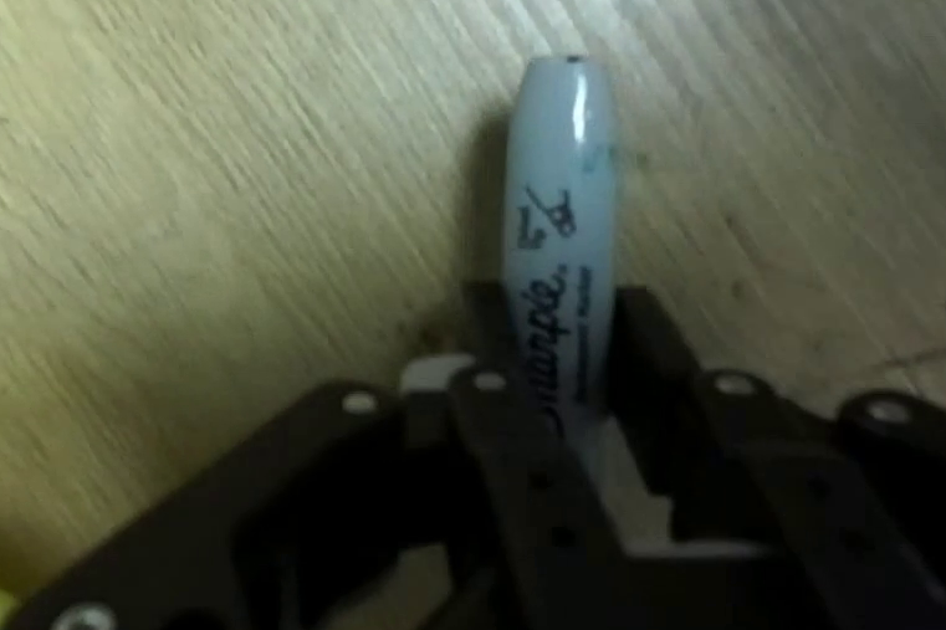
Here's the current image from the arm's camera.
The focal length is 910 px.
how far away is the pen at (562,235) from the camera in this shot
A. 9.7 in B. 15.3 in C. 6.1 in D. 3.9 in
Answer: C
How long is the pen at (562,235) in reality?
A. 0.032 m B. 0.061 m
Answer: B
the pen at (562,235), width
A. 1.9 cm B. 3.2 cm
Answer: A
